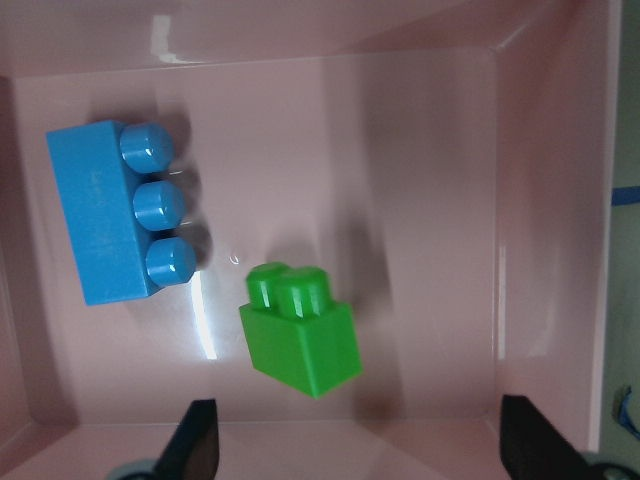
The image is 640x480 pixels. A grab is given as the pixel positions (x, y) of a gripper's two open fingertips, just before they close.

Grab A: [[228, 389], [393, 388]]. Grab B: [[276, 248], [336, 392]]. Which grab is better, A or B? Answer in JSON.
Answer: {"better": "B", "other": "slips"}

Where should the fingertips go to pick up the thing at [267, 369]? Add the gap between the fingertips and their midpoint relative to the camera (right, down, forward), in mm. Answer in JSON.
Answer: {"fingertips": [[276, 393], [340, 255]], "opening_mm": 84, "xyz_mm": [-10, 47, 242]}

